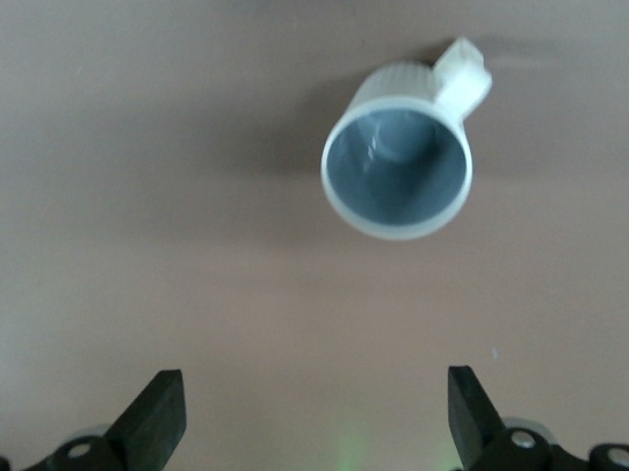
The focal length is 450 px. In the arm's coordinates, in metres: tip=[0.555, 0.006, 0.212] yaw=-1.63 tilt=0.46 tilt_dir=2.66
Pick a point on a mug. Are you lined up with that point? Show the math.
Mug: at (399, 162)
Going straight down, the gripper lands at: (384, 150)
Offset right in the image ~ 0.013 m
Offset up in the image ~ -0.008 m
Image right, in the arm's axes = (cos(yaw), sin(yaw)) = (cos(-1.63), sin(-1.63)) = (-0.059, -0.998)
Image up, in the arm's axes = (-sin(yaw), cos(yaw)) = (0.998, -0.059)
Move = offset right * image right + offset up * image up = 0.013 * (-0.059, -0.998) + (-0.008) * (0.998, -0.059) = (-0.009, -0.013) m
Target = tip + move = (0.555, 0.006) + (-0.009, -0.013) = (0.546, -0.007) m
Length of the move = sqrt((-0.009)**2 + (-0.013)**2) = 0.016 m
Lined up (within 0.02 m)? 0.016 < 0.02, so yes
